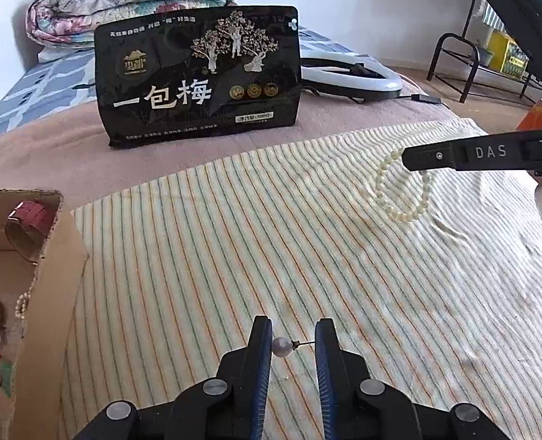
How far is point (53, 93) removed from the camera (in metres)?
0.523

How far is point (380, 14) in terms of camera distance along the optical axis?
5.088 ft

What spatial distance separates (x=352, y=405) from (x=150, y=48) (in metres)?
0.362

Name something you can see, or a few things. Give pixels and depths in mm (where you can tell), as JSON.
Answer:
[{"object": "pale bead bracelet", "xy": [402, 191]}, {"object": "cardboard box", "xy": [71, 252], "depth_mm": 190}, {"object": "striped cloth", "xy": [239, 242], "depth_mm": 244}]

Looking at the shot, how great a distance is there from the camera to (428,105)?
0.508 meters

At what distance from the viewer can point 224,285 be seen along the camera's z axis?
21.5 centimetres

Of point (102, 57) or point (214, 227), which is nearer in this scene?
point (214, 227)

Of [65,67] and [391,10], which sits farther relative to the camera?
[391,10]

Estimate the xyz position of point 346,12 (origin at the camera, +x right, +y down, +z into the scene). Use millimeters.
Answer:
(410, -1219, 1502)

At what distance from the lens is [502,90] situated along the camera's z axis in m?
2.049

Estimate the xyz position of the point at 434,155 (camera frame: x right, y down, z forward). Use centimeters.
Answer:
(11.1, -4.7, 19.2)

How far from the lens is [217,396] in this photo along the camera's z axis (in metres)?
0.071

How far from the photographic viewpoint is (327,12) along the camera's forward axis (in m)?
1.479

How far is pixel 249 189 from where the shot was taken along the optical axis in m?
0.289

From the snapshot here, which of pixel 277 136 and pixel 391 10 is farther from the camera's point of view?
pixel 391 10

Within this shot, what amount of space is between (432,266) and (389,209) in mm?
69

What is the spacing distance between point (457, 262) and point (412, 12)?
6.840 ft

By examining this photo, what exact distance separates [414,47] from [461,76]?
47.8 cm
